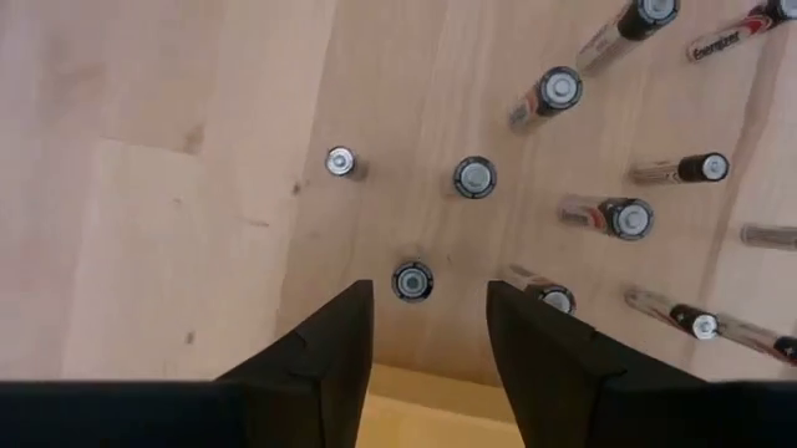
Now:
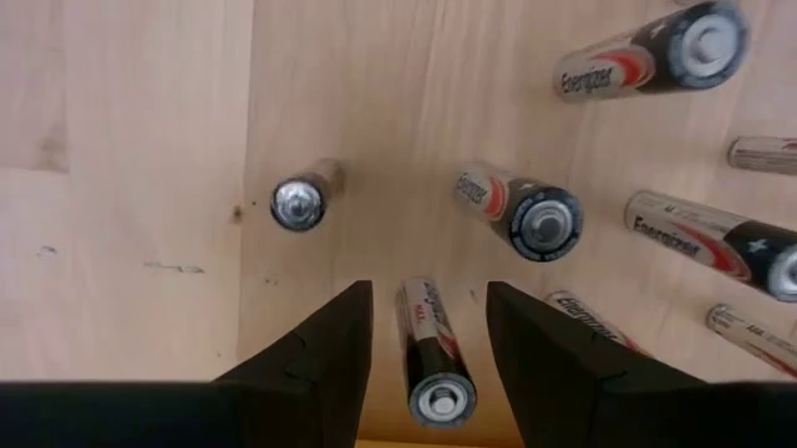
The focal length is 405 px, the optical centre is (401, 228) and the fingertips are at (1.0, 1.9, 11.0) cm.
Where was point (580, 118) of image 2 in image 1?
[525, 146]
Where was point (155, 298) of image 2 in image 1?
[234, 240]
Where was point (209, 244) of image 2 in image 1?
[275, 207]
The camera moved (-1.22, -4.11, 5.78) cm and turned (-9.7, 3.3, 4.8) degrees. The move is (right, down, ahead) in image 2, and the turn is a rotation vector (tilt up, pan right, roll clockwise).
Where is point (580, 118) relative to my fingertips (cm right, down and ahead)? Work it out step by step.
In image 1: (525, 146)
Lens distortion: small
Without the rotation = (525, 146) rotated by (9.7, -3.3, -4.8) degrees = (495, 64)
Disparity in x = 495 - 580 = -85 px
Pixels from centre = 495 - 401 = 94 px
Depth = (focal length · move right - pixels from centre · move ahead) / disparity = (405 · (-1.22) - 94 · 5.78) / (-85) = (-494.1 - 543.32) / (-85) = -1037.42 / (-85) = 12.2 cm
Right of the camera = (x - centre x) · depth / focal length = (580 - 401) · 12.2 / 405 = 5.4 cm
Down from the camera = (y - centre y) · depth / focal length = (118 - 228) · 12.2 / 405 = -3.3 cm
From the fingertips = (right, down, depth) - fingertips = (5.4, -3.3, 12.2) - (1.0, 1.9, 11.0) = (4.4, -5.2, 1.2) cm
If I closed now, would that point be between the fingertips? no
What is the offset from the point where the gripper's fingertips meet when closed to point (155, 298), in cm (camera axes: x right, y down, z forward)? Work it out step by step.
In image 1: (234, 240)
Lens distortion: small
Without the rotation = (234, 240) rotated by (9.7, -3.3, -4.8) degrees = (204, 186)
Disparity in y = 186 - 298 = -112 px
Pixels from centre = 186 - 228 = -42 px
Depth = (focal length · move down - pixels from centre · move ahead) / disparity = (405 · (-4.11) - (-42) · 5.78) / (-112) = (-1664.55 - (-242.76)) / (-112) = -1421.79 / (-112) = 12.7 cm
Right of the camera = (x - centre x) · depth / focal length = (155 - 401) · 12.7 / 405 = -7.7 cm
Down from the camera = (y - centre y) · depth / focal length = (298 - 228) · 12.7 / 405 = 2.2 cm
From the fingertips = (right, down, depth) - fingertips = (-7.7, 2.2, 12.7) - (1.0, 1.9, 11.0) = (-8.7, 0.3, 1.7) cm
If I closed now, would that point be between the fingertips? no
